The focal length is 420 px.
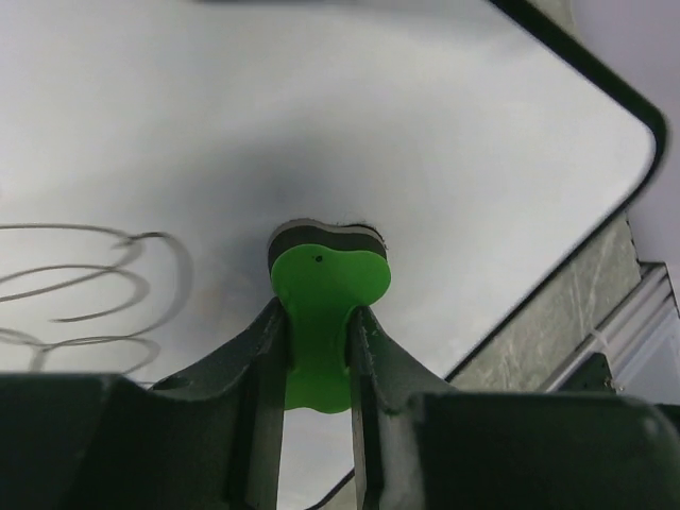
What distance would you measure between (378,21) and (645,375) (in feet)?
2.095

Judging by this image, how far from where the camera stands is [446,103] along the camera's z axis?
0.137m

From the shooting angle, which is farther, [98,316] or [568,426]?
[98,316]

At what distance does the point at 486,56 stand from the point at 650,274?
0.585m

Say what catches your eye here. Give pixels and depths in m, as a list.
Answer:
- green eraser [321,308]: 0.128 m

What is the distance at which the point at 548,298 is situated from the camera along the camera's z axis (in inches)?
17.65

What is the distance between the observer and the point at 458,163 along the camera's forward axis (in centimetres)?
15.5

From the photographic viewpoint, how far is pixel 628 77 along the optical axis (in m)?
0.495

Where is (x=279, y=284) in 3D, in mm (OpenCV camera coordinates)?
(-17, 8, 123)

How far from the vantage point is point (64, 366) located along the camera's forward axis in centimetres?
15.5

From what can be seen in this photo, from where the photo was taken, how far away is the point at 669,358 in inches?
23.17

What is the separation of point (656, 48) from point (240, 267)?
0.554 m

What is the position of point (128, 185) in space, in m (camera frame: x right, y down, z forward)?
(-0.062, -0.021, 0.122)

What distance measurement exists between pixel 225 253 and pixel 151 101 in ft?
0.180

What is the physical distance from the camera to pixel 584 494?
0.103ft

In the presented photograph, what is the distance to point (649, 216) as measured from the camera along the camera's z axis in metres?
0.552

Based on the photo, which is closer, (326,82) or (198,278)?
(326,82)

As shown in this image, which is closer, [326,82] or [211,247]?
[326,82]
